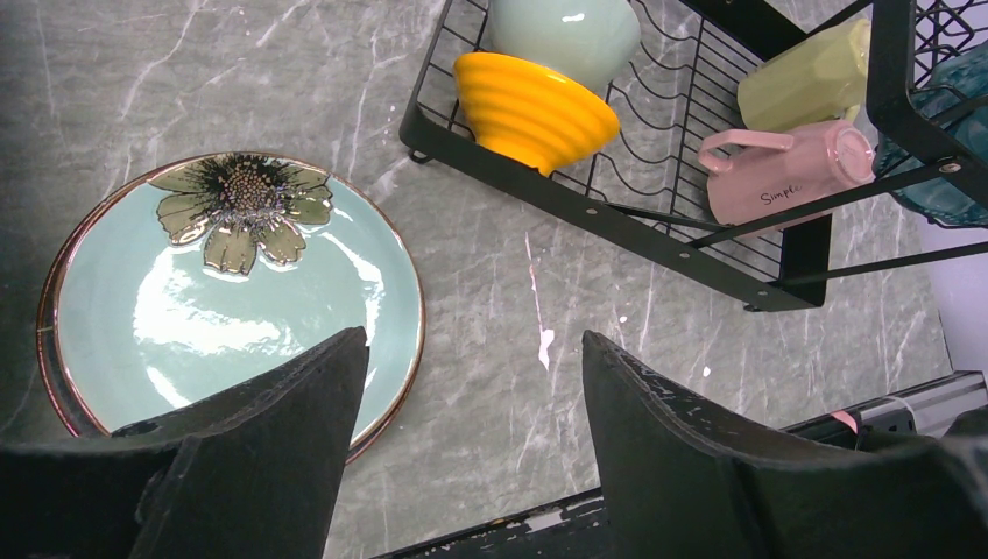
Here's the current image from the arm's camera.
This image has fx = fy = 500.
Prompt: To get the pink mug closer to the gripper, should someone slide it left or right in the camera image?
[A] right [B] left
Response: B

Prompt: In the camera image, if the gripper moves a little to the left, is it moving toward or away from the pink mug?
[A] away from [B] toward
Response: A

